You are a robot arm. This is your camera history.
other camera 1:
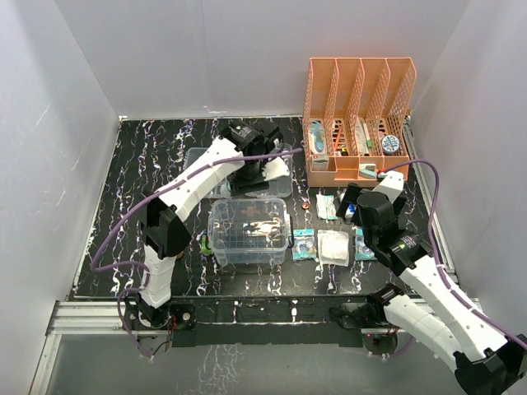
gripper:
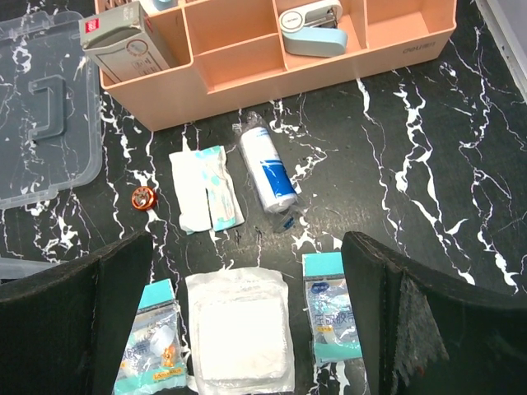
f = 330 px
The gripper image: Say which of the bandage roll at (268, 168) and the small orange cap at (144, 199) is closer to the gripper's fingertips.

the bandage roll

